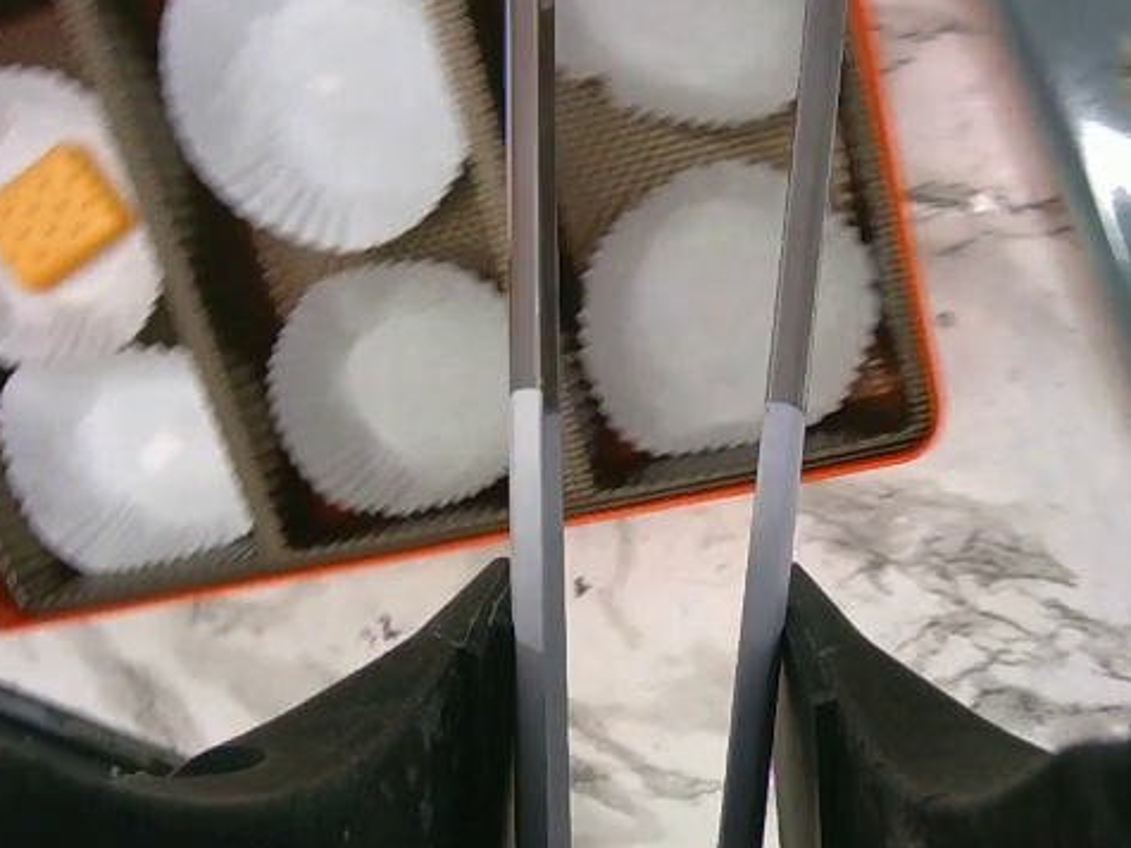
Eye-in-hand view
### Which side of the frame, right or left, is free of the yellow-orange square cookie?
right

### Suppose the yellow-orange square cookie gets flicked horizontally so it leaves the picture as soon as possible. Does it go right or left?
left

